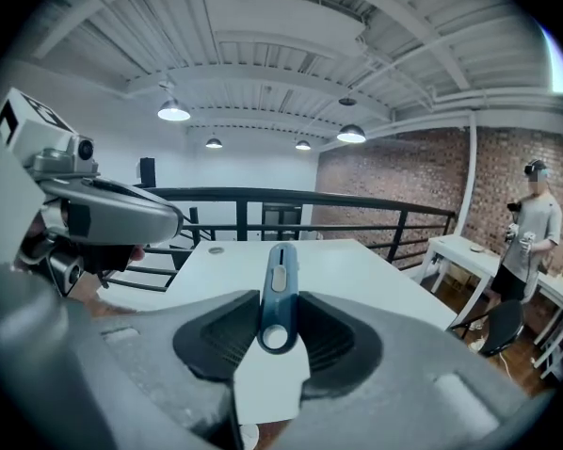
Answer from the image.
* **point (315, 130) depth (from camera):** 4.12 metres
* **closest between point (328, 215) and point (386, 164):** point (386, 164)
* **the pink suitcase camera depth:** no pink suitcase visible
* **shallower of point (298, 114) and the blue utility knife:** the blue utility knife
